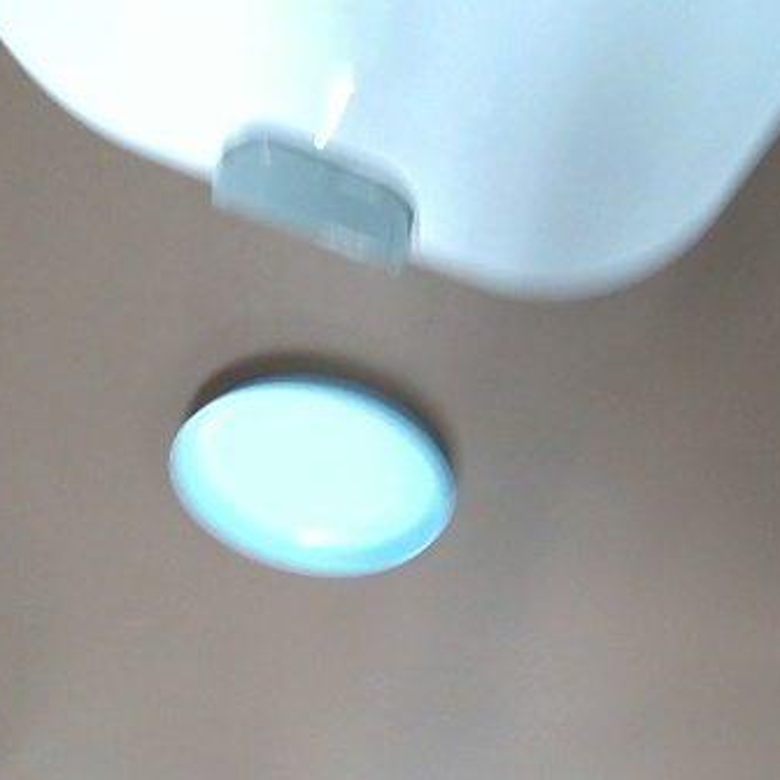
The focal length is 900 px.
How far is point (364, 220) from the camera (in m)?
0.298
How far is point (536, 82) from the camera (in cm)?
26.3
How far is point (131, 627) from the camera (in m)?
0.812
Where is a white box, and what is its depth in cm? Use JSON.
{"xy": [483, 84], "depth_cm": 26.4}
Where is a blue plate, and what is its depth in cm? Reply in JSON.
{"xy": [313, 476], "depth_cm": 63.1}
